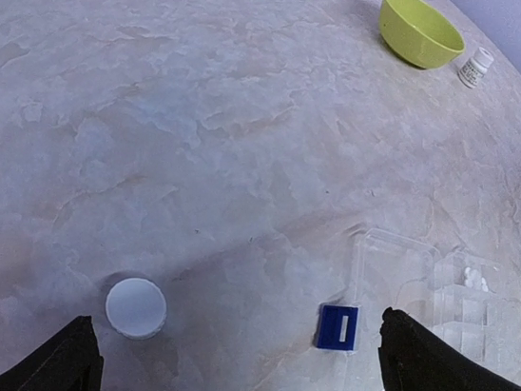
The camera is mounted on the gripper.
### If the camera's near clipping plane were pushed steadily outward, which of the small white bottle at (473, 69) or the round white cap at (135, 304) would get clipped first?
The round white cap.

### Which is nearer the left edge of the frame, the small white bottle at (473, 69) or the round white cap at (135, 304)?
The round white cap.

### In a camera frame with z pointing forward, is the z-offset from the round white cap at (135, 304) to the small white bottle at (473, 69) negative or positive?
Positive.

### Would the small white bottle at (473, 69) appear on the right or left if this photo were shown unmirrored?
Right.

